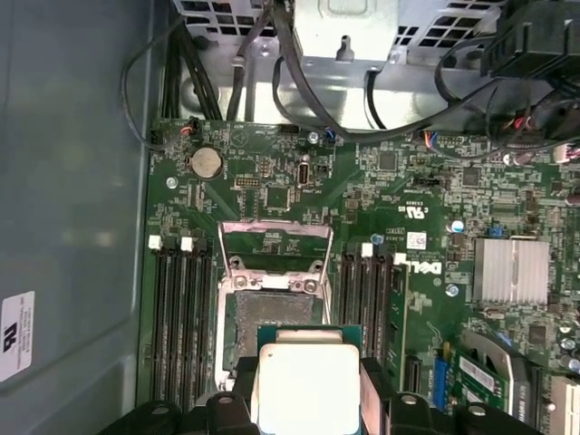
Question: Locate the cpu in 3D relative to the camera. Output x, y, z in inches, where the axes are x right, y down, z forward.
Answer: (0.3, 2.7, 5.9)

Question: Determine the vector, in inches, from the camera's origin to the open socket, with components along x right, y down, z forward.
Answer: (-0.4, 2.2, 9.5)

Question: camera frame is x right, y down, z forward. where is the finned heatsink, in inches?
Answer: (5.8, 1.3, 9.2)

